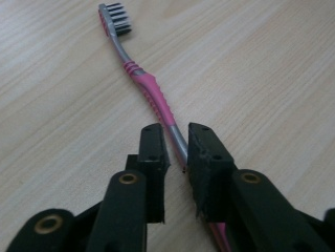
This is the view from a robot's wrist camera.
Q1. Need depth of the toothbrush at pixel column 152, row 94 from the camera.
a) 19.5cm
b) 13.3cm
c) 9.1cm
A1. b)

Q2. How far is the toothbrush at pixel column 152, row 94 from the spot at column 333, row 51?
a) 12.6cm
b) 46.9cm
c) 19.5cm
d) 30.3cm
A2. a)

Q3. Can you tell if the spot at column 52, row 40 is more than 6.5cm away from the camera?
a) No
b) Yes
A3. b)

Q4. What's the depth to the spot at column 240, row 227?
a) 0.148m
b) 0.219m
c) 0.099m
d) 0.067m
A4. d)

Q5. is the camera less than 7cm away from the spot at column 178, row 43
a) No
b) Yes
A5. a)

